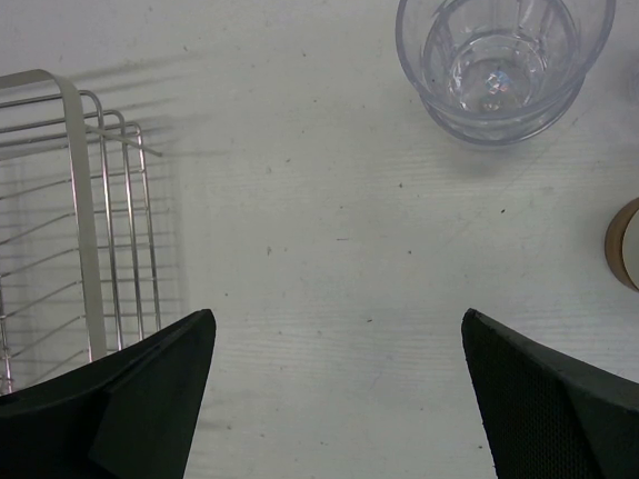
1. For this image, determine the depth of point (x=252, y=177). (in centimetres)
36.0 centimetres.
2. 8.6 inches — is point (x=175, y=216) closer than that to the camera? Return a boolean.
False
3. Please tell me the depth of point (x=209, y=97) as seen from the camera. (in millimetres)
369 millimetres.
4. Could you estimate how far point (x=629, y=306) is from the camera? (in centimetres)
27.8 centimetres.
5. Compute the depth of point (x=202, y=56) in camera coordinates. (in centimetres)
36.9 centimetres.
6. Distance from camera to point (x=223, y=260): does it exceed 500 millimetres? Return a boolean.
False
